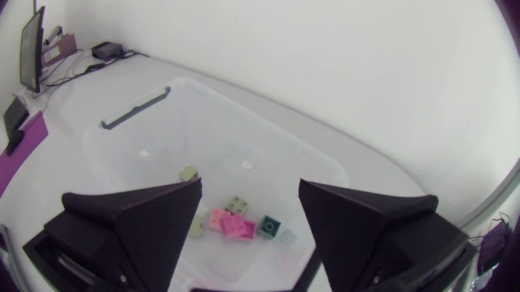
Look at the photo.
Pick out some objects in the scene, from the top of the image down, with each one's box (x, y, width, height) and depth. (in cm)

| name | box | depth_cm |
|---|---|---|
| clear plastic bin | [83, 79, 266, 210] | 41.4 |
| light green toy brick | [180, 165, 18, 17] | 31.1 |
| light green toy brick | [225, 196, 24, 20] | 29.8 |
| pink toy brick | [208, 209, 23, 22] | 27.7 |
| pink toy brick | [221, 214, 26, 24] | 26.4 |
| light green toy brick | [188, 215, 16, 23] | 26.7 |
| dark green toy brick | [257, 216, 24, 23] | 28.3 |
| pink toy brick | [234, 221, 23, 22] | 26.2 |

